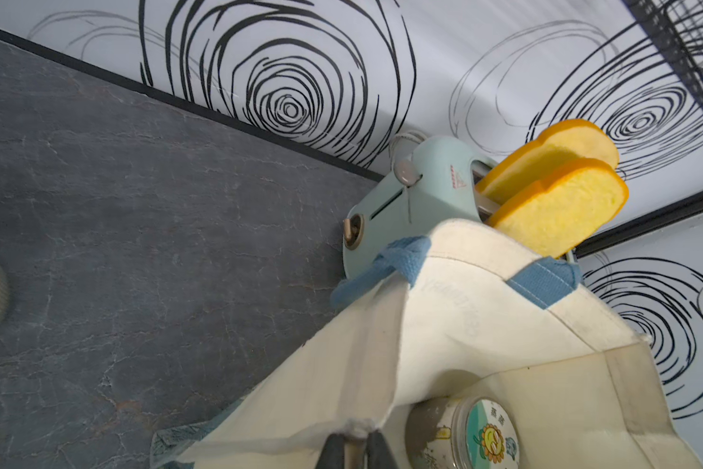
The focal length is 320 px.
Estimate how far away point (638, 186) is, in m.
0.592
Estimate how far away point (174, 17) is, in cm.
31.5
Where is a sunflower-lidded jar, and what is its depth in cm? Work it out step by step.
Location: (458, 435)
Opposite edges: (406, 446), (518, 446)
Apparent size = 518 - 406 = 112 px
Physical size ≈ 10.8 cm
Distance = focal length · physical size / apparent size = 320 · 10.8 / 112 = 30.9 cm
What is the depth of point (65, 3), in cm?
29.5
